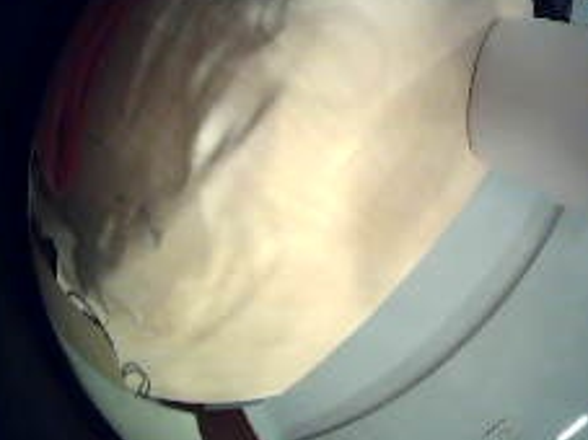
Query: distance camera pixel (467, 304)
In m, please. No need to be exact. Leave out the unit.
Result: 0.41
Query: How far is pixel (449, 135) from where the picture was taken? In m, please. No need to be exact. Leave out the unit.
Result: 0.11
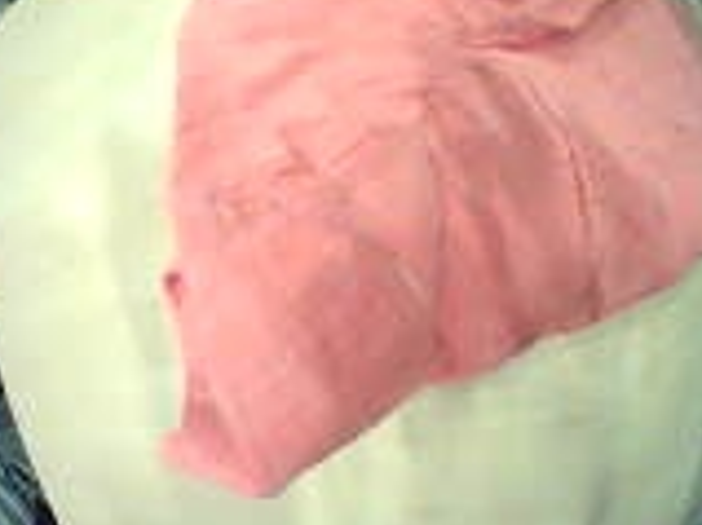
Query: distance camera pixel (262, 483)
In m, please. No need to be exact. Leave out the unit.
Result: 0.09
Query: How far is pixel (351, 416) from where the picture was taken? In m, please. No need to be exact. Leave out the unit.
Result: 0.10
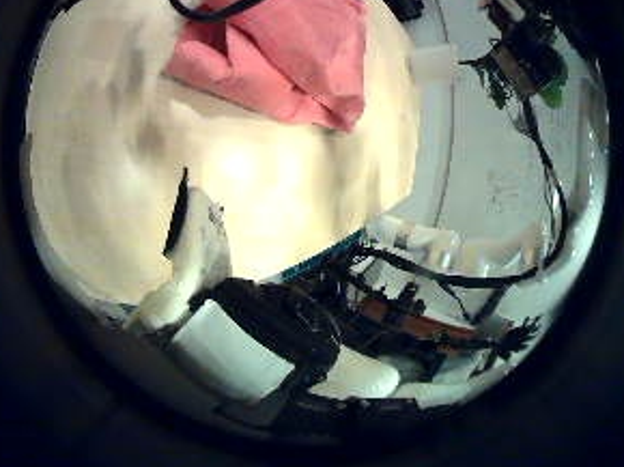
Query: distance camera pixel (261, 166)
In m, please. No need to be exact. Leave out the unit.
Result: 0.20
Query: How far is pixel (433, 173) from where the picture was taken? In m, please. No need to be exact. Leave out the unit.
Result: 0.97
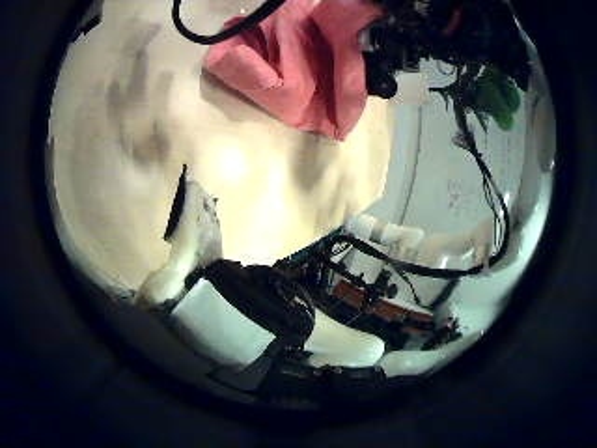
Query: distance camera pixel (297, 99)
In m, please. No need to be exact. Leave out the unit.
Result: 0.19
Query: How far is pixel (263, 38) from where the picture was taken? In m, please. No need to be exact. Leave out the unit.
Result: 0.15
